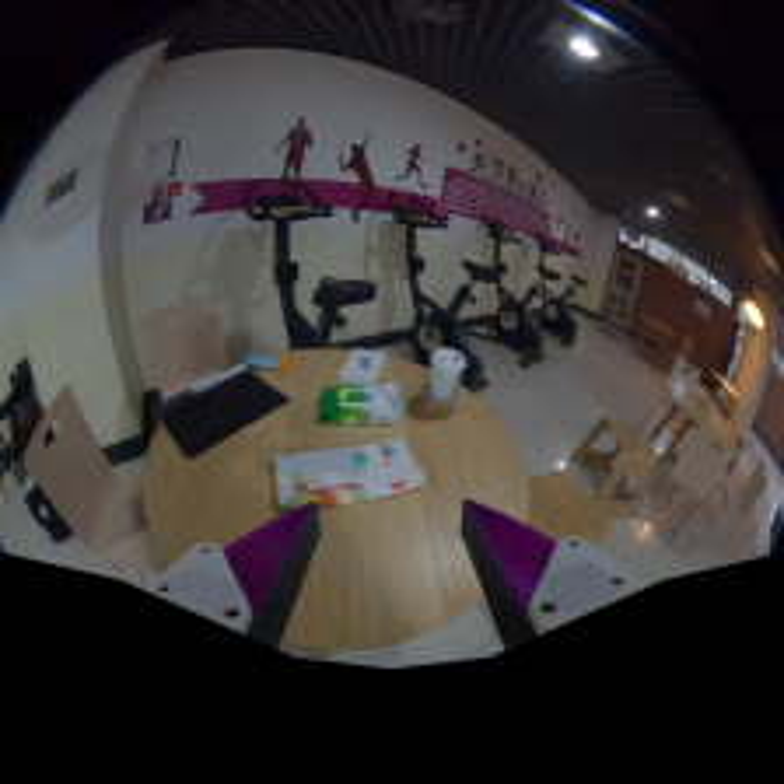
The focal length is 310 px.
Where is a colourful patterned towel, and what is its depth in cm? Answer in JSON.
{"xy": [351, 467], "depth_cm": 60.4}
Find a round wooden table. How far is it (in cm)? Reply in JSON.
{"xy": [404, 544], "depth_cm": 48.5}
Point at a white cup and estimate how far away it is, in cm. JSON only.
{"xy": [446, 379], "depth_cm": 77.2}
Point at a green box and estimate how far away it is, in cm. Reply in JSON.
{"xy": [358, 404], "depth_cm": 74.6}
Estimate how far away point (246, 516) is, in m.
0.48
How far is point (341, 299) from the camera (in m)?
1.25
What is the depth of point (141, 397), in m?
1.60
